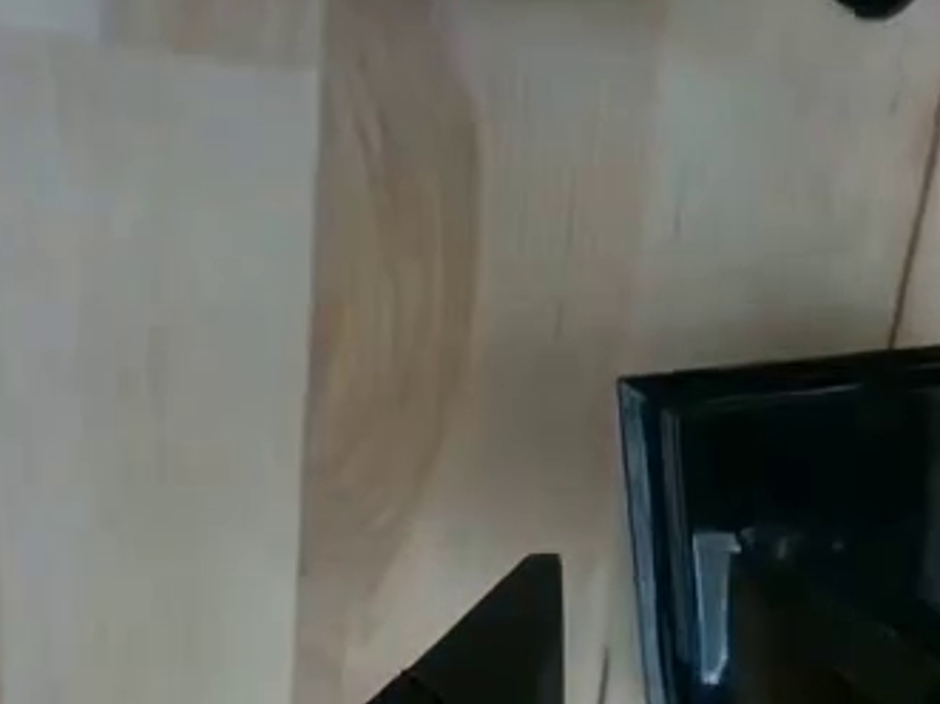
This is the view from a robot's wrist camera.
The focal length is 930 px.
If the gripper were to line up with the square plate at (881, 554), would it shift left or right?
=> My answer: right.
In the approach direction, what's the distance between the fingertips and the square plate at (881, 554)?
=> Around 1.1 in forward.
